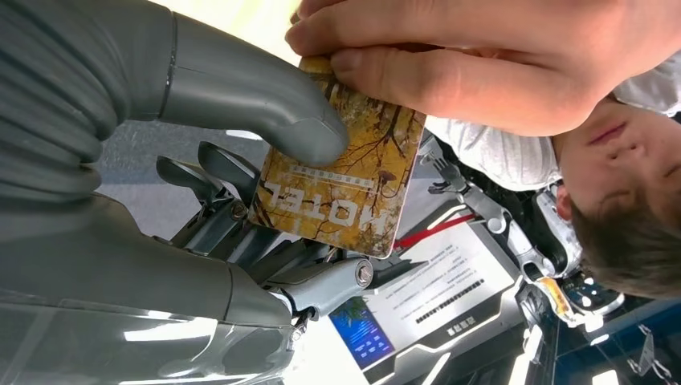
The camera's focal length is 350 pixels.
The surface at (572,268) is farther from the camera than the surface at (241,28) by 3.8 feet.
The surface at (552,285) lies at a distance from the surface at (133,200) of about 6.4 feet.
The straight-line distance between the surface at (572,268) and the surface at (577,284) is 0.3 feet.
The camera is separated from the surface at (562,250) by 4.9 feet.
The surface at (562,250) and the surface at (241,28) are 5.2 feet apart.
